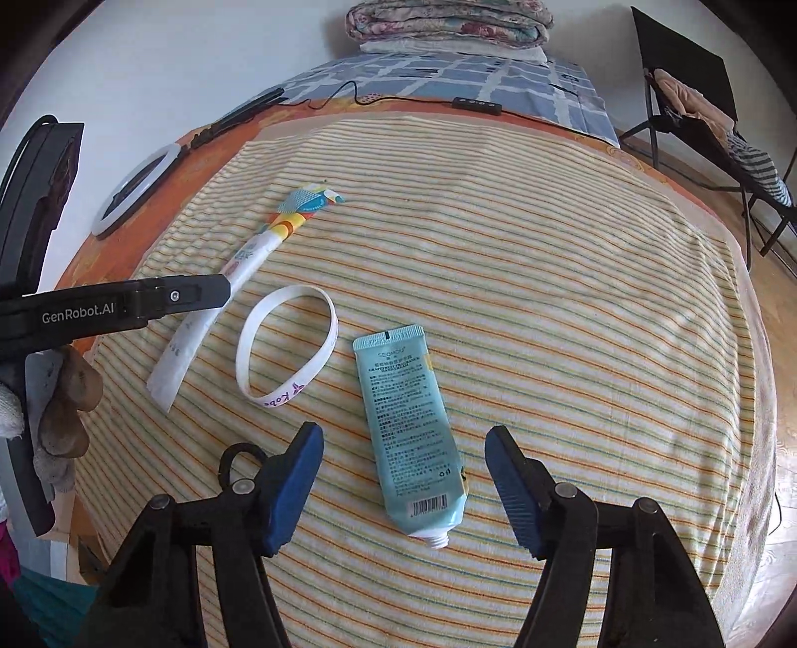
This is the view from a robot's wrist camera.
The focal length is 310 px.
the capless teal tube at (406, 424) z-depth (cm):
13.3
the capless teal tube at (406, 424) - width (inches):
1.4
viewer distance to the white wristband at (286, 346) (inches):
6.6
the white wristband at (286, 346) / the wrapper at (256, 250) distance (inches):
2.7
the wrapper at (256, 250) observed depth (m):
0.176
